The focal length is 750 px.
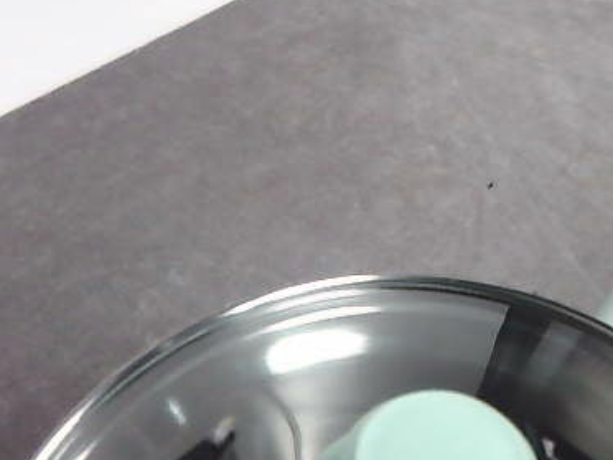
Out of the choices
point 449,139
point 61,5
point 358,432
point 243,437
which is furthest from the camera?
point 61,5

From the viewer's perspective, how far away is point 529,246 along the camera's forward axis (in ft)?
1.32

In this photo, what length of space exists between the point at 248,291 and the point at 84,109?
0.666 feet

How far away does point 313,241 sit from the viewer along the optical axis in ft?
1.35

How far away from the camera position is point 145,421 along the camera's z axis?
6.65 inches

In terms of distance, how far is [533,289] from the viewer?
0.38 m

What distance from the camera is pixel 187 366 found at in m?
0.18

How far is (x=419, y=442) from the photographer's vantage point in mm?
107

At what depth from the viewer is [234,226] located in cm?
42.3

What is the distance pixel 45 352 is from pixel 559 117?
0.35 metres

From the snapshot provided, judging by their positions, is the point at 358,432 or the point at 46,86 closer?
the point at 358,432

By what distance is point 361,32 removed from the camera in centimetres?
58.5

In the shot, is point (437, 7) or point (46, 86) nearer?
point (46, 86)

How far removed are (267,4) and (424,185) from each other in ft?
0.84

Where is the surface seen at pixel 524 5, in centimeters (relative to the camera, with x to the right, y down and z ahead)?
(18.0, -18.5, 61.5)

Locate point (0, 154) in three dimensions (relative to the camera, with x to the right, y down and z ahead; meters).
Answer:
(-0.183, -0.045, 0.477)

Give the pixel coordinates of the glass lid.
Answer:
[336, 386]

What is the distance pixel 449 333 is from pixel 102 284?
25.0 centimetres
